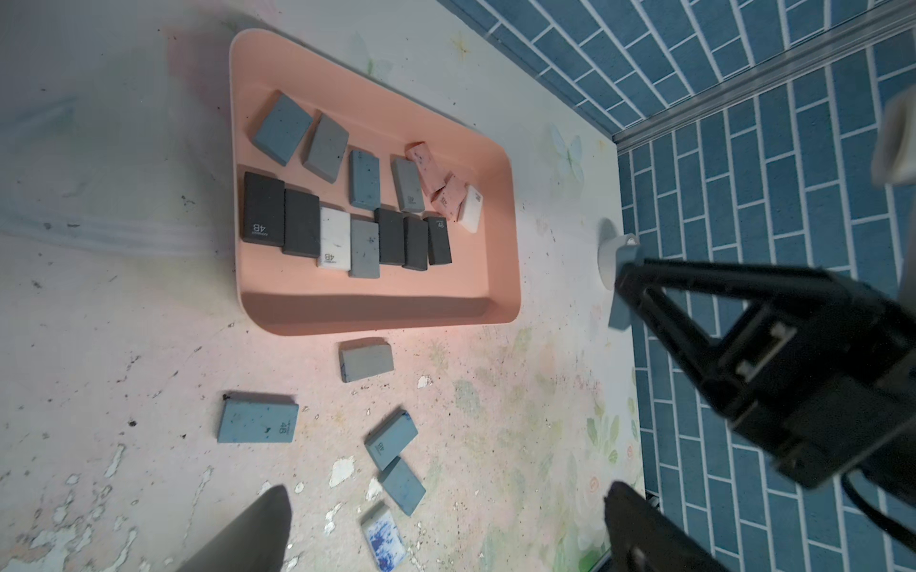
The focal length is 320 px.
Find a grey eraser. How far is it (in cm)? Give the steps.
Pixel: (329, 141)
Edge pixels: (318, 175), (337, 123)
Size in the image = √((337 − 318)² + (175 − 123)²) = 55 px
True size ≈ 4.6 cm
Distance from the camera = focal length × true size ÷ size in the image = 320 × 4.6 ÷ 55 = 26.8 cm
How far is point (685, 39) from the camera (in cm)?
49.2
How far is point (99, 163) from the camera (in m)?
0.182
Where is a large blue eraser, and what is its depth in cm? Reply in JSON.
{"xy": [399, 481], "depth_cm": 28.1}
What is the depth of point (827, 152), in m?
0.516
